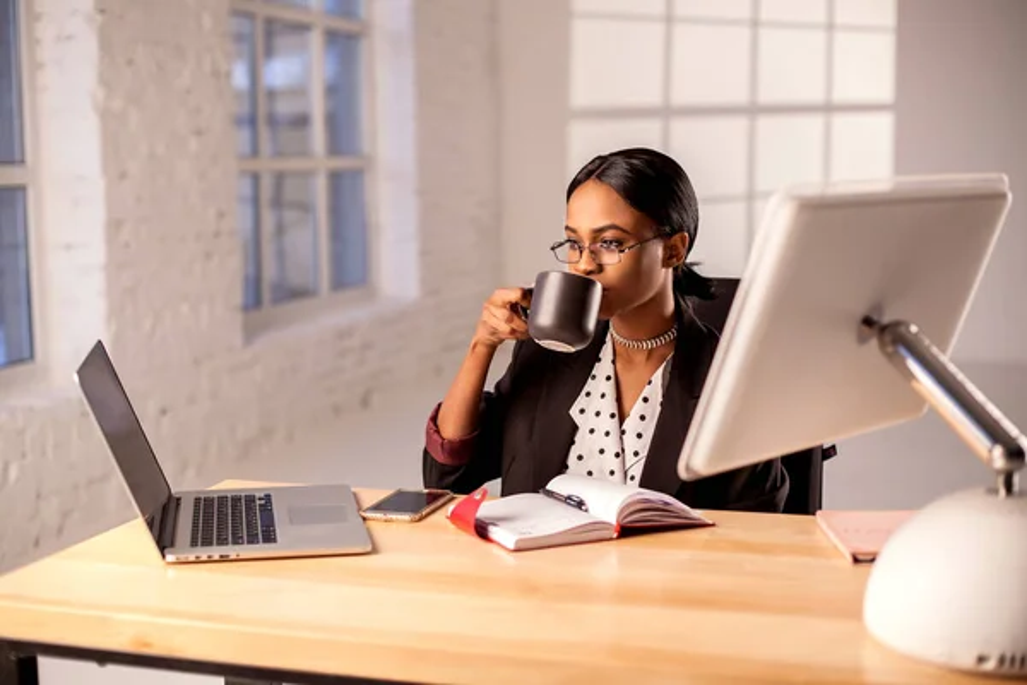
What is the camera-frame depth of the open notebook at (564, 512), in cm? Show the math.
Opposite edges: (447, 514), (712, 524)
Physical span parallel to the image plane ~ 33.1 cm
Span in pixels = sqrt((712 - 447)**2 + (524 - 514)**2) = 265 px
Focal length ~ 1290 px
Depth = focal length * physical span / span in pixels = 1290 * 33.1 / 265 = 161.1 cm
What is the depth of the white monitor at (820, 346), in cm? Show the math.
Opposite edges: (680, 475), (1005, 177)
Physical span parallel to the image plane ~ 42.3 cm
Span in pixels = sqrt((1005 - 680)**2 + (475 - 177)**2) = 441 px
Depth = focal length * physical span / span in pixels = 1290 * 42.3 / 441 = 123.7 cm
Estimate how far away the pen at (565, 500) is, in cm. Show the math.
Opposite edges: (542, 488), (587, 506)
Physical span parallel to the image plane ~ 6.4 cm
Span in pixels = sqrt((587 - 542)**2 + (506 - 488)**2) = 48 px
Depth = focal length * physical span / span in pixels = 1290 * 6.4 / 48 = 172.0 cm
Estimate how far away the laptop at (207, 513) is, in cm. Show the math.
Opposite edges: (76, 377), (372, 551)
Physical span parallel to the image plane ~ 42.3 cm
Span in pixels = sqrt((372 - 76)**2 + (551 - 377)**2) = 343 px
Depth = focal length * physical span / span in pixels = 1290 * 42.3 / 343 = 159.1 cm
